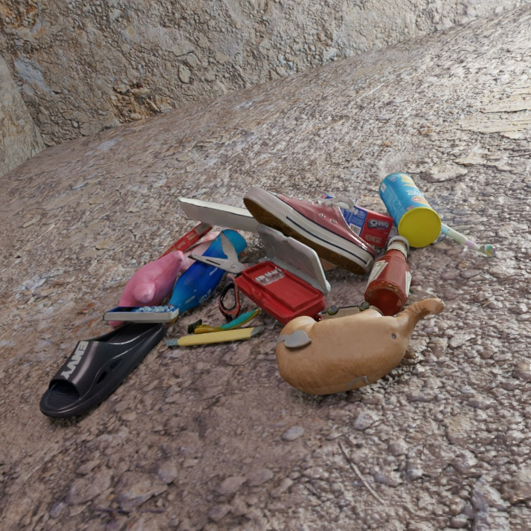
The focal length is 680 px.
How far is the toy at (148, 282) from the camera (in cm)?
128.4
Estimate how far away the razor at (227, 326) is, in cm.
111.5
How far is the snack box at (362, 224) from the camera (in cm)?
124.4
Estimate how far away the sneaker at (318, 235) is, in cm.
113.1
